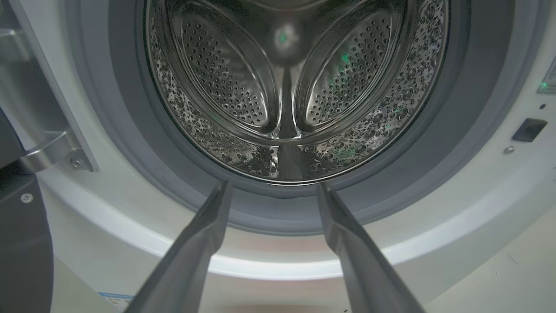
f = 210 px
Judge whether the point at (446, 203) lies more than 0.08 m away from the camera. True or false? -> true
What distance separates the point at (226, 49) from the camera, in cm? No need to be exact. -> The depth is 44 cm.
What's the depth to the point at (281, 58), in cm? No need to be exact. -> Around 45 cm.
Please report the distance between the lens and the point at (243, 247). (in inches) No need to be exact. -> That's 10 in.
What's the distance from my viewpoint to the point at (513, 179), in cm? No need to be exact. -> It's roughly 18 cm from the lens.
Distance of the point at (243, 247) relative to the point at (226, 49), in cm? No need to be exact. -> 39 cm
